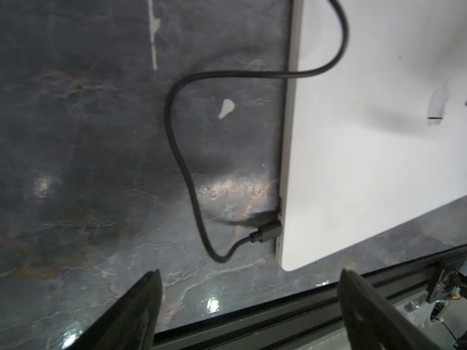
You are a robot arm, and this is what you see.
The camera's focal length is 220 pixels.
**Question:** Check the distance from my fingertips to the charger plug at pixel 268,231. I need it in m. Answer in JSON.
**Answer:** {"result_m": 0.053}

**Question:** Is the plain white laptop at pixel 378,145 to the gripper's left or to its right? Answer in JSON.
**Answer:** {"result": "right"}

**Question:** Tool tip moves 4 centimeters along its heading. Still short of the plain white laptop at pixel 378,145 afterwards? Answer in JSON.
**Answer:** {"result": true}

